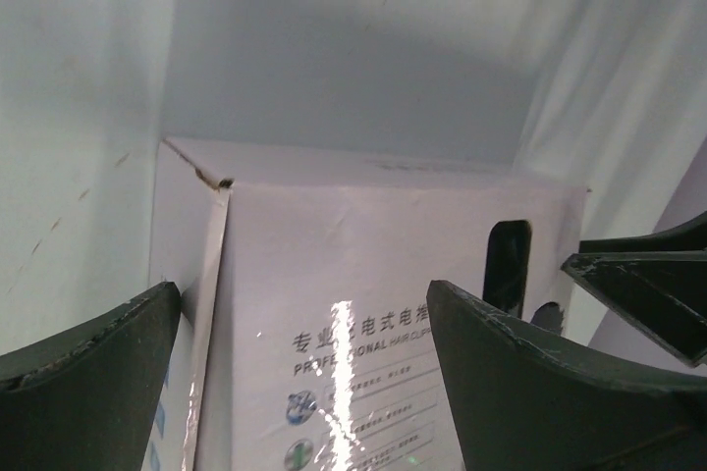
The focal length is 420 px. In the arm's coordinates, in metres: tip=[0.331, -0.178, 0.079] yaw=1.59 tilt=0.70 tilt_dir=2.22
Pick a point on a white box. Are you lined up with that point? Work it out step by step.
White box: pixel (353, 226)
Going straight down, the gripper lands at: (303, 289)
Gap right in the image ≈ 0.026 m
Gap up in the image ≈ 0.015 m
Image right, in the arm's axes = (cos(yaw), sin(yaw)) = (cos(1.59), sin(1.59)) = (-0.019, 1.000)
Image up, in the arm's axes = (-sin(yaw), cos(yaw)) = (-1.000, -0.019)
Move = gap right * image right + gap up * image up = 0.026 * (-0.019, 1.000) + 0.015 * (-1.000, -0.019) = (-0.015, 0.026) m
New position = tip + move = (0.331, -0.178) + (-0.015, 0.026) = (0.316, -0.152) m
Distance to move = sqrt((-0.015)^2 + 0.026^2) = 0.030 m
Lined up (within 0.02 m)? 0.030 >= 0.02, so no
